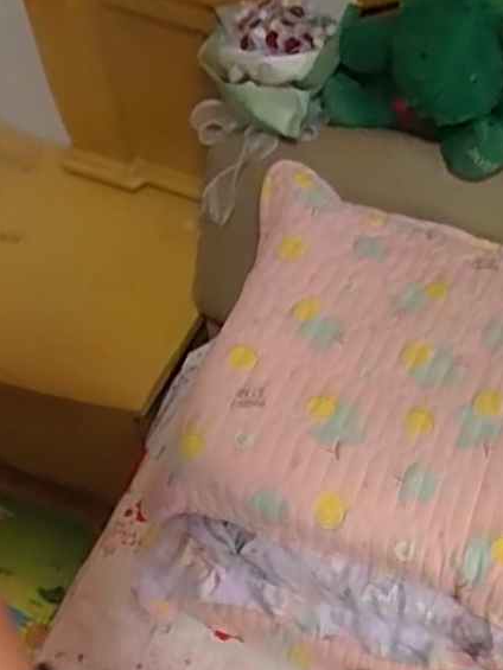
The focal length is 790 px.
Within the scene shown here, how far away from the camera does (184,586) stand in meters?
0.824

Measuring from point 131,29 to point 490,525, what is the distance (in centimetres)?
85.8

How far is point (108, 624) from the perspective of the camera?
0.902m

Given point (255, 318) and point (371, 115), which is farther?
point (371, 115)

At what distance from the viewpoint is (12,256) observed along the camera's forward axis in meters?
1.325

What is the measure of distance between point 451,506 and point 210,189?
1.738 ft

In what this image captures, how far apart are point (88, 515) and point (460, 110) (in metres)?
1.082

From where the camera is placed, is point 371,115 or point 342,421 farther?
point 371,115

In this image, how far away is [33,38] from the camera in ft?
4.213

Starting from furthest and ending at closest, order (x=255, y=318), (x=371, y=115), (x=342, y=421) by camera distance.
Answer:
(x=371, y=115) > (x=255, y=318) > (x=342, y=421)

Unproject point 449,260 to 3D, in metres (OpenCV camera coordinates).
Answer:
(0.218, -0.079, 0.870)

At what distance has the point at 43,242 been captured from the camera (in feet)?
4.333

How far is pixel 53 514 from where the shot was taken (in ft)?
5.252

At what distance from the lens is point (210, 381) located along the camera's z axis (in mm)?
787

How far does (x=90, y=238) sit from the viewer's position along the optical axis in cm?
132.4

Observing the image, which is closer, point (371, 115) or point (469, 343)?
point (469, 343)

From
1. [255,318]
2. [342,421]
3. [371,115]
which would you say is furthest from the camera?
[371,115]

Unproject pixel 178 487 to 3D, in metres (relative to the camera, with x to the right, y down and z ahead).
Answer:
(-0.068, 0.148, 0.751)

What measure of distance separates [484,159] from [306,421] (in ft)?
1.216

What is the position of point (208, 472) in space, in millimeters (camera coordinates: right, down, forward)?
(-38, 127, 715)

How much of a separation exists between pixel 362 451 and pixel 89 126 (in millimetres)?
832

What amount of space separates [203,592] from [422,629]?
233mm

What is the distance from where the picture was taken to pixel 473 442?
71.6 centimetres
